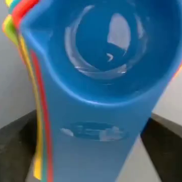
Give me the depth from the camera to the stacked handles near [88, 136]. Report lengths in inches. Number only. 3.3
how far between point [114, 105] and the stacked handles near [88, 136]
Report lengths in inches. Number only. 0.8
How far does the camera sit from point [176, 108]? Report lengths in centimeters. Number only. 14.9
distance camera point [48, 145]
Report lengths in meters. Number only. 0.083
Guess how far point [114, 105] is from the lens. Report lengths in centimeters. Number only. 7.9
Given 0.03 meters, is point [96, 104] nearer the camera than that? no
